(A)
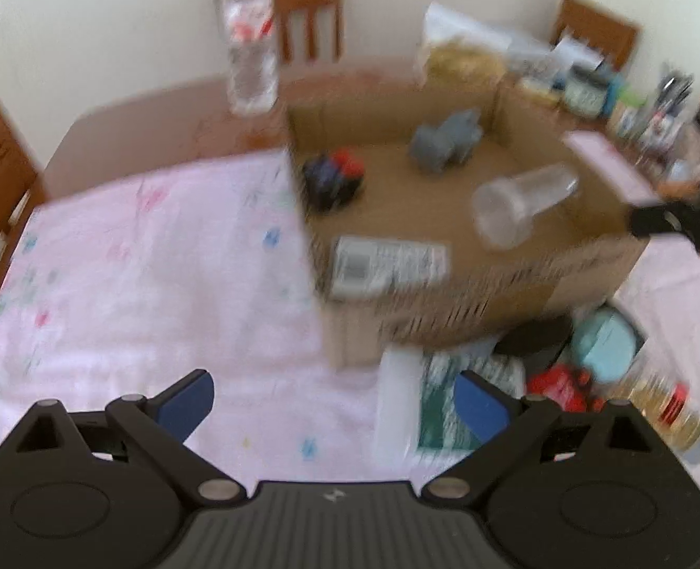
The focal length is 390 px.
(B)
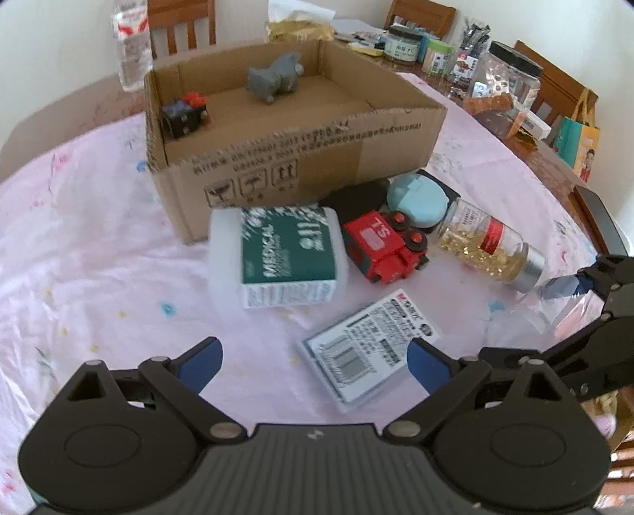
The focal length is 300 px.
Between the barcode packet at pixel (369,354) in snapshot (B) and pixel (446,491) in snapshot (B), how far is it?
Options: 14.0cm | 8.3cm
14.0cm
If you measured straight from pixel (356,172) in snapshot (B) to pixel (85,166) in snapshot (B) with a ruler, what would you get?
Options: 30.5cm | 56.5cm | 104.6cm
30.5cm
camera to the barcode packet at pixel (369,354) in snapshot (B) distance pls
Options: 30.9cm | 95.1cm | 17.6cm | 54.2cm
17.6cm
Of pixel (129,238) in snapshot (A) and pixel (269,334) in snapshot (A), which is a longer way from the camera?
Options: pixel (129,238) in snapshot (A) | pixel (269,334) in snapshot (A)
pixel (129,238) in snapshot (A)
